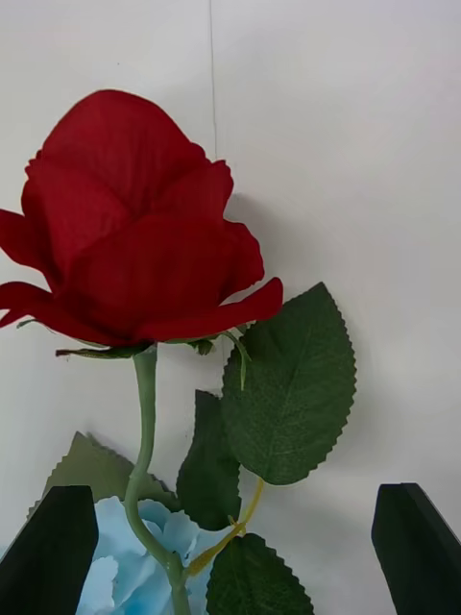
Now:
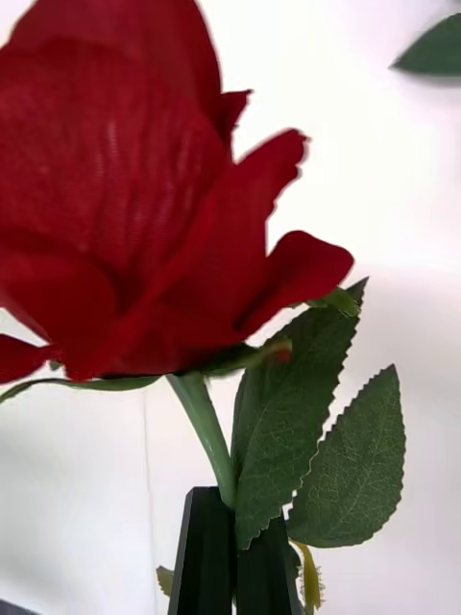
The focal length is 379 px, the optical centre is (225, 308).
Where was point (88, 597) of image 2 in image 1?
out of view
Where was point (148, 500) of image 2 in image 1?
out of view
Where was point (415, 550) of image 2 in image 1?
out of view
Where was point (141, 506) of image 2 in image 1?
out of view
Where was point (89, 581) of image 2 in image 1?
out of view
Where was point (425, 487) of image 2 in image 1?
out of view
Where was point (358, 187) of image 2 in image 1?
out of view
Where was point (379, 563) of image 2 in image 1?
out of view
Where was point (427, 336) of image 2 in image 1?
out of view
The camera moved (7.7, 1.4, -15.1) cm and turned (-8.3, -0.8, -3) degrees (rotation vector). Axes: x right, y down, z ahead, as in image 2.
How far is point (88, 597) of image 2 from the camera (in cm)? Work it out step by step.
Match in image 1: out of view, so can't triangulate
Estimated depth ~ 46.2 cm
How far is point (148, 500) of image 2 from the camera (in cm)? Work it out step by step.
Match in image 1: out of view, so can't triangulate
Estimated depth ~ 38.5 cm
